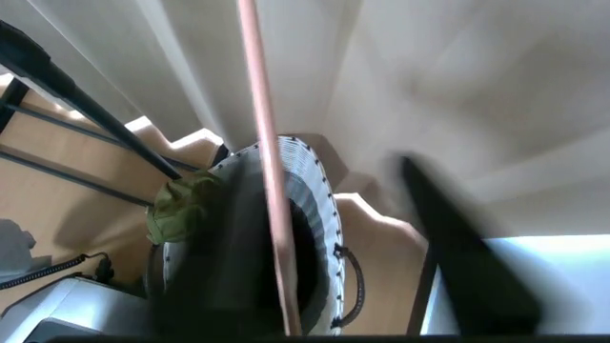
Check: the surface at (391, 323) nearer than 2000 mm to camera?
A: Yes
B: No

A

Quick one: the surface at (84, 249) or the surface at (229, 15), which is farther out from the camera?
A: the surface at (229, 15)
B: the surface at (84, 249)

B

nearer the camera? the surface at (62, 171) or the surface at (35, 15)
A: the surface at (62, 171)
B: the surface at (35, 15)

B

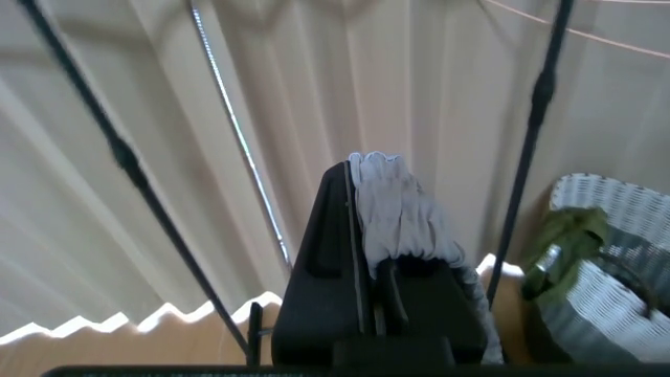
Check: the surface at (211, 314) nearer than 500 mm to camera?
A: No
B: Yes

A

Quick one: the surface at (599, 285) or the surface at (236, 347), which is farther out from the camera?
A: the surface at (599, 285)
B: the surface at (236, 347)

B

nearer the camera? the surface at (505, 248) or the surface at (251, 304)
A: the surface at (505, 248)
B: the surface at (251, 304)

A

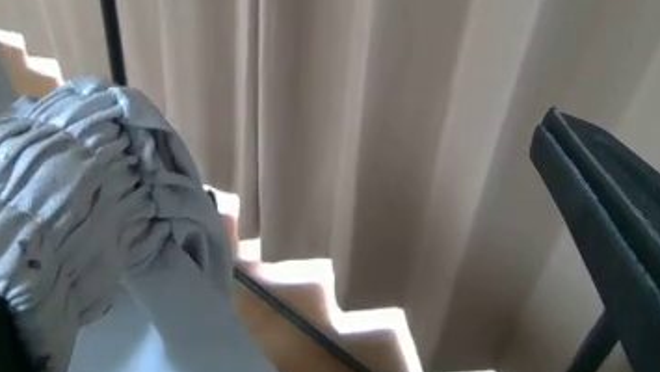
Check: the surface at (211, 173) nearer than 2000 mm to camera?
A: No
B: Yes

B

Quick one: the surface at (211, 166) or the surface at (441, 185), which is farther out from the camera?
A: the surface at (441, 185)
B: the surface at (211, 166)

B

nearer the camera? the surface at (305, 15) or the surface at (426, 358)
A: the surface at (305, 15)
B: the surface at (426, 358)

A

